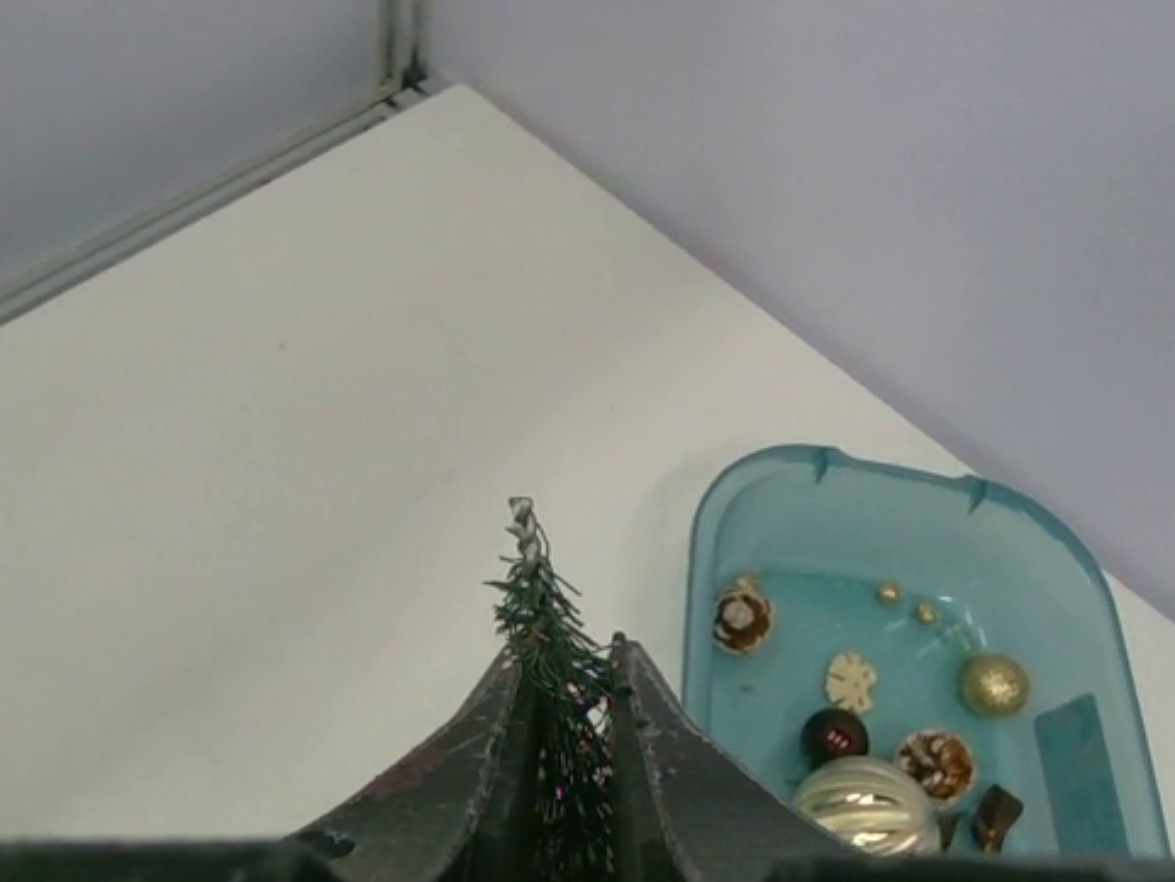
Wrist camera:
(1) narrower than 6 centimeters, the gold glitter ball at <995, 685>?
Solution: Yes.
(2) Give the depth of the teal tray at <822, 522> relative to the camera. Round it. Reply in plain English.
Solution: It's roughly 58 centimeters from the lens.
(3) What's the camera's distance to the gold glitter ball at <995, 685>? Round it. Reply in plain English.
Solution: The camera is 56 centimeters from the gold glitter ball at <995, 685>.
